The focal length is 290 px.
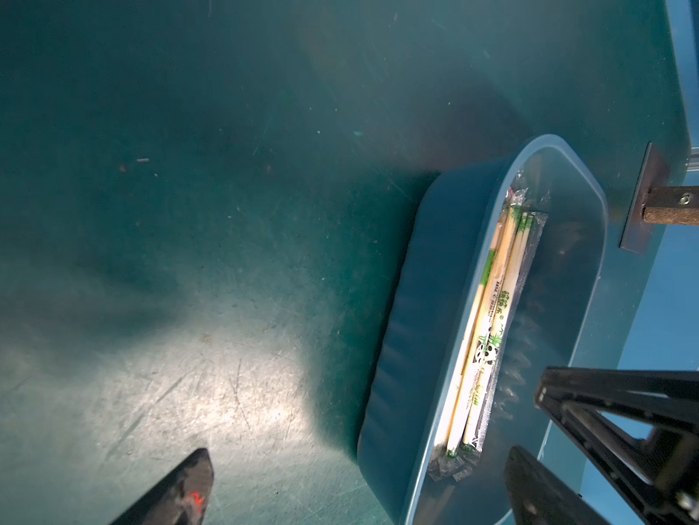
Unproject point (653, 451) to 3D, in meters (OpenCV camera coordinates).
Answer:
(0.148, 0.086, 0.134)

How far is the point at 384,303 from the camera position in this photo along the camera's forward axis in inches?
7.63

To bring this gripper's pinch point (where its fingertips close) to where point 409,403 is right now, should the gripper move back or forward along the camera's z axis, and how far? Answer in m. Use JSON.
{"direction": "forward", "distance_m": 0.065}

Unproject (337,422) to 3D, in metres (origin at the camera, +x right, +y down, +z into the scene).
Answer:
(-0.007, 0.100, 0.192)

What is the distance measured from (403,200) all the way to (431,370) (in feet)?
0.316

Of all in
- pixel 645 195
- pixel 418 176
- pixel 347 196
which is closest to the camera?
pixel 347 196

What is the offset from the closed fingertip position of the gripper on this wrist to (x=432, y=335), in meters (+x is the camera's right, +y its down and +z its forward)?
(0.041, -0.017, 0.060)

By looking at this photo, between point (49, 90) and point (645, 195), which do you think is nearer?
point (49, 90)

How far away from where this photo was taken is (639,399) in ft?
0.465

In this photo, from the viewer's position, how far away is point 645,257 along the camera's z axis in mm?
503

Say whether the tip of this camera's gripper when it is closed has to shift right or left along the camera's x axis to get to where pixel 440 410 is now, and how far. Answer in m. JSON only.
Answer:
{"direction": "right", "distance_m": 0.041}

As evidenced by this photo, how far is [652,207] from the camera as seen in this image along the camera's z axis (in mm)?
419

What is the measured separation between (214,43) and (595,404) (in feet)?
0.824

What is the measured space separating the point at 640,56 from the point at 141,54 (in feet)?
1.598

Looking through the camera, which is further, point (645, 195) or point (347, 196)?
point (645, 195)

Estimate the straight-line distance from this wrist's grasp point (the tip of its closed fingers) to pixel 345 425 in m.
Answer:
0.115

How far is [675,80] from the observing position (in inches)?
15.97

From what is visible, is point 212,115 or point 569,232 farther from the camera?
point 569,232

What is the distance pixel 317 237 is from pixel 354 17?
4.05 inches

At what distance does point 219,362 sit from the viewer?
144 millimetres

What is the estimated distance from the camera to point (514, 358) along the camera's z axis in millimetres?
257

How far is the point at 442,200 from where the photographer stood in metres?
0.165

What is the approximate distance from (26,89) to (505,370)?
327mm

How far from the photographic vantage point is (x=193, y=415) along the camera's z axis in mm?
142

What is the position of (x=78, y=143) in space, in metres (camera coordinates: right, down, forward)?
(-0.093, -0.038, 0.105)

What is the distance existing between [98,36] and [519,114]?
0.257 metres

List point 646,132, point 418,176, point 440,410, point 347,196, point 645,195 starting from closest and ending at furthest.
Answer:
point 440,410 < point 347,196 < point 418,176 < point 646,132 < point 645,195
